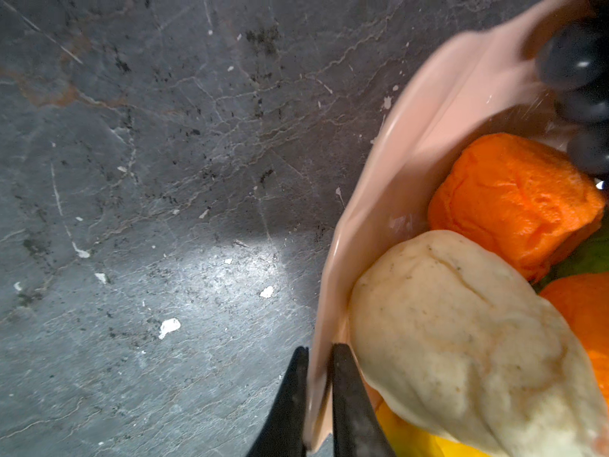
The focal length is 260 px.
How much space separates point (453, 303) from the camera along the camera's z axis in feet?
0.257

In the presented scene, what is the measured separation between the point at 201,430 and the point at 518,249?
0.198 meters

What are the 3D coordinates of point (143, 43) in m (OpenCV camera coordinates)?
(-0.062, -0.066, 0.100)

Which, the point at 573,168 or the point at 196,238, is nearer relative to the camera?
the point at 573,168

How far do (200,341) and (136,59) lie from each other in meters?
0.128

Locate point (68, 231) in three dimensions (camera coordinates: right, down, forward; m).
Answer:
(-0.101, 0.001, 0.117)

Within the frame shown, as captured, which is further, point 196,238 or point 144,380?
point 144,380

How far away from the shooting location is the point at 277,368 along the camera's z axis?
16.7cm

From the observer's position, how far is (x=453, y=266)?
8.4 centimetres

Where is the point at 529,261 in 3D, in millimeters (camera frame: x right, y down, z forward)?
(85, 12, 91)

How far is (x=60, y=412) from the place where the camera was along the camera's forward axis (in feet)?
0.476

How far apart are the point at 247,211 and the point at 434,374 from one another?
0.099 m

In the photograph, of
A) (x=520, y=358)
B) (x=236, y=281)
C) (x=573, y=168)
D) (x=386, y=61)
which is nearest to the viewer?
(x=520, y=358)

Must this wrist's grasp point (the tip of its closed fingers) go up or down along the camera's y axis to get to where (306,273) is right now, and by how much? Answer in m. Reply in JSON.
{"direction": "up", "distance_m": 0.024}

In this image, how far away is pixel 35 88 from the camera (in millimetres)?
99

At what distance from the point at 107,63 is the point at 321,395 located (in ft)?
0.448

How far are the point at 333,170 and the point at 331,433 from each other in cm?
10.2

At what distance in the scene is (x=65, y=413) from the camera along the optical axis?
0.146m

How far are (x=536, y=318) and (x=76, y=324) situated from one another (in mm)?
186

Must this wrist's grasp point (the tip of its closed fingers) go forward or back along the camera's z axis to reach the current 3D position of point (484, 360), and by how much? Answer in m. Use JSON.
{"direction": "back", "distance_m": 0.027}

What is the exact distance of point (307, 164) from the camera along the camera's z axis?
0.419ft

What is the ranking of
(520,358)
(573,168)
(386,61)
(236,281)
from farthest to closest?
1. (236,281)
2. (386,61)
3. (573,168)
4. (520,358)

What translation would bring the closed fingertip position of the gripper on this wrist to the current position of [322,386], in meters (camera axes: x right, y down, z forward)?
(0.000, 0.002, -0.009)

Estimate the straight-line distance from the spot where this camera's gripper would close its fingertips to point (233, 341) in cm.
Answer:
7.4

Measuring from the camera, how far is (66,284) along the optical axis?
124mm

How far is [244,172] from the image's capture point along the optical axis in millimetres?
123

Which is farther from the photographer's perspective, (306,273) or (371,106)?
(306,273)
